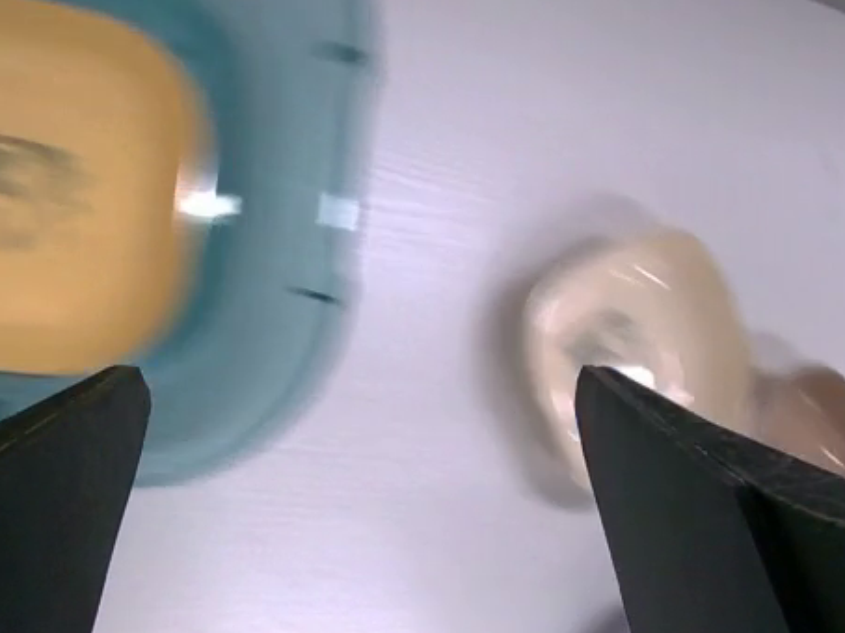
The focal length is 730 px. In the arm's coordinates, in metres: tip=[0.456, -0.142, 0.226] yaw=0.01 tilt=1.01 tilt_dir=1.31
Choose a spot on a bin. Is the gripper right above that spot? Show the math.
Bin: at (289, 125)
Spot straight below the gripper: (210, 364)
Gap right in the picture: about 0.030 m
Gap up in the picture: about 0.103 m
Picture right, in the arm's axes = (cos(yaw), sin(yaw)) = (cos(0.01), sin(0.01)) = (1.000, 0.010)
Picture up, in the arm's axes = (-sin(yaw), cos(yaw)) = (-0.010, 1.000)
Move = gap right * picture right + gap up * picture up = 0.030 * (1.000, 0.010) + 0.103 * (-0.010, 1.000) = (0.029, 0.103) m
Target = tip + move = (0.456, -0.142) + (0.029, 0.103) = (0.485, -0.039) m
Distance to move = sqrt(0.029^2 + 0.103^2) = 0.107 m
Lined up (within 0.02 m)? 0.107 >= 0.02, so no
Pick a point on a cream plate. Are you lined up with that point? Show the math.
Cream plate: at (633, 339)
Spot straight below the gripper: (210, 364)
Gap right in the picture: about 0.259 m
Gap up in the picture: about 0.010 m
Picture right, in the arm's axes = (cos(yaw), sin(yaw)) = (cos(0.01), sin(0.01)) = (1.000, 0.010)
Picture up, in the arm's axes = (-sin(yaw), cos(yaw)) = (-0.010, 1.000)
Move = gap right * picture right + gap up * picture up = 0.259 * (1.000, 0.010) + 0.010 * (-0.010, 1.000) = (0.259, 0.013) m
Target = tip + move = (0.456, -0.142) + (0.259, 0.013) = (0.715, -0.129) m
Distance to move = sqrt(0.259^2 + 0.013^2) = 0.259 m
Lined up (within 0.02 m)? 0.259 >= 0.02, so no
